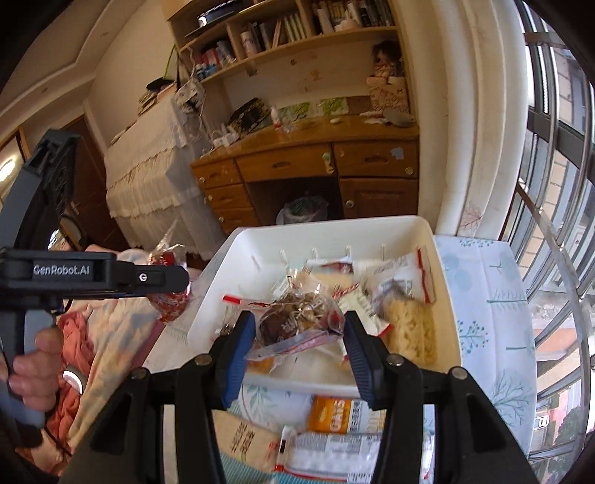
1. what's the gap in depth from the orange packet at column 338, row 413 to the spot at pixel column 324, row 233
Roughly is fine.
6 inches
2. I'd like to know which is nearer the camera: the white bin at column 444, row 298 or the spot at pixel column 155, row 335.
The white bin at column 444, row 298
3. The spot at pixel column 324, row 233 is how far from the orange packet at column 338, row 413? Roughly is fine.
11 inches
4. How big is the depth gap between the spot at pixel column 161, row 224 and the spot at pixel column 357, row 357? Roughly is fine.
56 inches
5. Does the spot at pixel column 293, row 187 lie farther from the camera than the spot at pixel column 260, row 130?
Yep
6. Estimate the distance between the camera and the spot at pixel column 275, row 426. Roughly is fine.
9 inches
